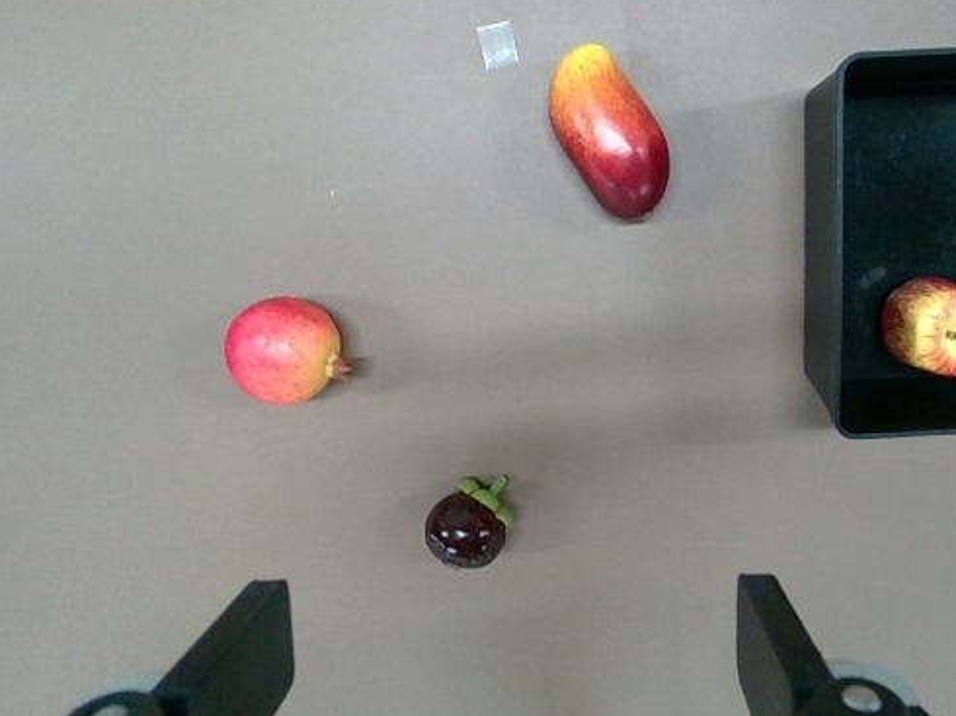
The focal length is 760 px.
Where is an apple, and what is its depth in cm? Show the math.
Location: (939, 324)
Opposite edges: (927, 371), (954, 284)
Apparent size = sqrt((954 - 927)^2 + (371 - 284)^2) = 91 px
Actual size: about 6.3 cm
Distance from the camera = focal length * actual size / apparent size = 760 * 6.3 / 91 = 52.6 cm
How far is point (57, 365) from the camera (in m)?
0.590
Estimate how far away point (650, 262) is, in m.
0.567
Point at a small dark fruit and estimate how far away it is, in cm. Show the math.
Location: (467, 523)
Opposite edges: (470, 477), (470, 568)
Apparent size = 568 - 477 = 91 px
Actual size: about 6.7 cm
Distance from the camera = focal length * actual size / apparent size = 760 * 6.7 / 91 = 56.0 cm
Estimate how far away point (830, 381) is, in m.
0.495
